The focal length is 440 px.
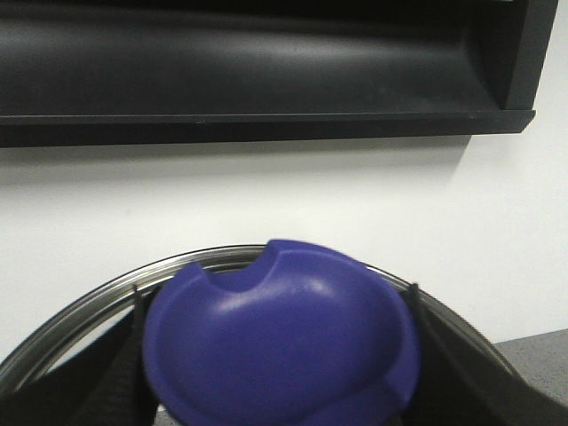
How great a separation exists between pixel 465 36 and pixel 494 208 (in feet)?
0.684

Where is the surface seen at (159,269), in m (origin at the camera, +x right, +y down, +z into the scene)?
(-0.052, 0.031, 0.182)

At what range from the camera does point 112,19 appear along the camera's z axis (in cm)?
32.3

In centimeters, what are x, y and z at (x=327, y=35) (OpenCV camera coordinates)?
(3.7, -13.8, 37.8)

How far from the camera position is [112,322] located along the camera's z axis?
172 mm

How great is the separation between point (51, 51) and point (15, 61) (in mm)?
24

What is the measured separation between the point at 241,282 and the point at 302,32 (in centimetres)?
31.3

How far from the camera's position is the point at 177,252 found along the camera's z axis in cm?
41.9

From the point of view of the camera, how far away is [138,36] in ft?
1.077

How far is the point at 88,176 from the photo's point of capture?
375 mm

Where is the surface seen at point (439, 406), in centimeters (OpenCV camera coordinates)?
(2.9, 3.9, 8.2)

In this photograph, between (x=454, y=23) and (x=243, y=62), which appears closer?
(x=243, y=62)

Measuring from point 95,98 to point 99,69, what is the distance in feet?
0.073

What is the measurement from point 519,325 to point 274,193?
0.409 meters

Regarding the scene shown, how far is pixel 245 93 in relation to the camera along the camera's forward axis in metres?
0.348

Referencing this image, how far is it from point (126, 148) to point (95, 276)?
4.86 inches

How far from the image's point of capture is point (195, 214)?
0.414m

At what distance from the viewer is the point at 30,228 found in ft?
1.228

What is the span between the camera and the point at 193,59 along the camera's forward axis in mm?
339

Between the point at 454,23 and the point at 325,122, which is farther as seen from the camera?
the point at 454,23

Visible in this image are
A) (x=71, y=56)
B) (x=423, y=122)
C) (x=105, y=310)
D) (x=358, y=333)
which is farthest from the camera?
(x=423, y=122)

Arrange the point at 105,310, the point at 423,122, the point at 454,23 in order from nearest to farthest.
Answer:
the point at 105,310 < the point at 423,122 < the point at 454,23

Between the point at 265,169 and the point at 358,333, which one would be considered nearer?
the point at 358,333
